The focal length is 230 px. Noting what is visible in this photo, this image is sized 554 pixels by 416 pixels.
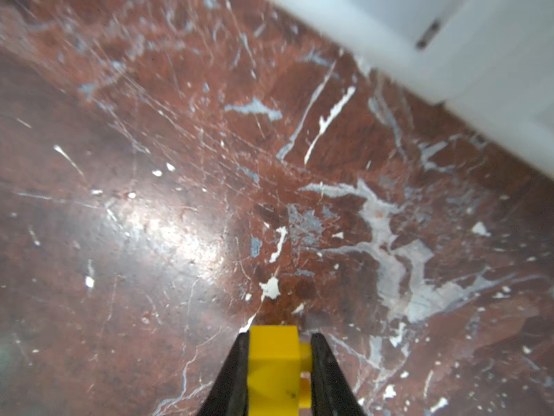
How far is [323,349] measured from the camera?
81 mm

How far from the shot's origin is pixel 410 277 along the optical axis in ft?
0.350

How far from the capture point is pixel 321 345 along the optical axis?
3.26 inches

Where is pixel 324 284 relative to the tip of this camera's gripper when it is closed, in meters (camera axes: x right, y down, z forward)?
(0.023, -0.018, 0.013)

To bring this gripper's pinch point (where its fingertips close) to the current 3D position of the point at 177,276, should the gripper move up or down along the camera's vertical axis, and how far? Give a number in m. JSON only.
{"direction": "up", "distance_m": 0.022}

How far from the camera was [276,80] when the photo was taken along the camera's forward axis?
8.9cm

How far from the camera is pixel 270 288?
10.8 centimetres

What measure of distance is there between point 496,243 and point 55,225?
0.635 feet

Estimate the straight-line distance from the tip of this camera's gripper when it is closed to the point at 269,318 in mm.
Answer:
17

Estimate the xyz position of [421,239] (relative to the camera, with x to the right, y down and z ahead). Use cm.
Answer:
(6.4, 1.3, 10.3)

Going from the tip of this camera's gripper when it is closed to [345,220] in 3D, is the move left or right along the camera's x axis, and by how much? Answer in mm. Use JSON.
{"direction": "right", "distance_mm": 30}

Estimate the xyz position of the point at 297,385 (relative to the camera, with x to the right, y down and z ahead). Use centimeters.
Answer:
(0.7, 5.6, 7.9)

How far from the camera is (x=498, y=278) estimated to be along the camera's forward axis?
0.350 ft

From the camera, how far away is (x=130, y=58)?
88 mm

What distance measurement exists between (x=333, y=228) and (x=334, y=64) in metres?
0.060

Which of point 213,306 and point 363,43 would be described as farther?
point 213,306

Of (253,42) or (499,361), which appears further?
(499,361)

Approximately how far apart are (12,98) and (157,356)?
0.392 ft

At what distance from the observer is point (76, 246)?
104 mm

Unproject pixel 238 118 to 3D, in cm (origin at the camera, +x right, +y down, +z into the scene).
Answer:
(-1.5, -3.3, 9.2)

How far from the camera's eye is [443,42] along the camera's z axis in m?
0.053

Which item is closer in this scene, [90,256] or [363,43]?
[363,43]

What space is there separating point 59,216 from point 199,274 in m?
0.064

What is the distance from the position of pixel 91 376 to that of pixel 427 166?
0.605 ft

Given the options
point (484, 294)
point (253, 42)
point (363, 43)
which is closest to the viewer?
point (363, 43)

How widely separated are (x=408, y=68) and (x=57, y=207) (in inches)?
5.42

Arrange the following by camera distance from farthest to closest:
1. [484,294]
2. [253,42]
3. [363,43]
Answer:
[484,294] → [253,42] → [363,43]
